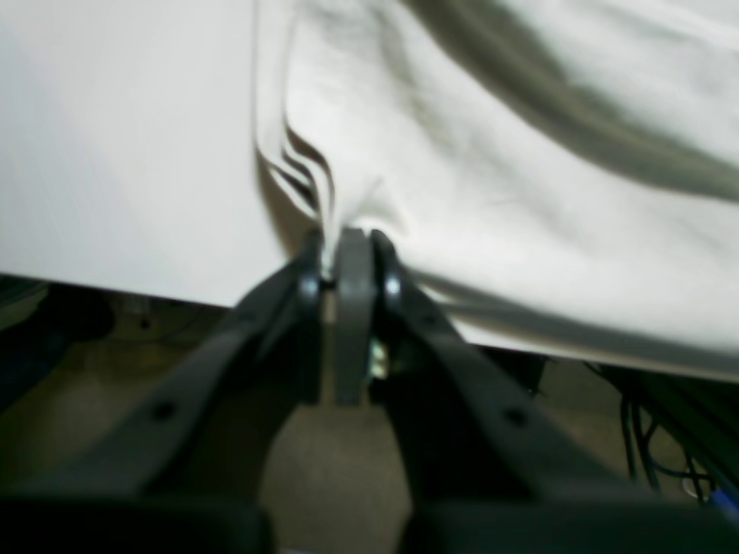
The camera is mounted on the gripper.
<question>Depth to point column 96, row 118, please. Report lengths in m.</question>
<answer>0.118 m</answer>
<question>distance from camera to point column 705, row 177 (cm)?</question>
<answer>12.5 cm</answer>
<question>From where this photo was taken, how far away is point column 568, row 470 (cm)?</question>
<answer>5.6 cm</answer>
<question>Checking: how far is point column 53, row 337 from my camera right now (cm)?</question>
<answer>70.2 cm</answer>
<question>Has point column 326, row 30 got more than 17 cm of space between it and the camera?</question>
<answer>no</answer>
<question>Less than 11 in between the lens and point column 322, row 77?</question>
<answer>yes</answer>
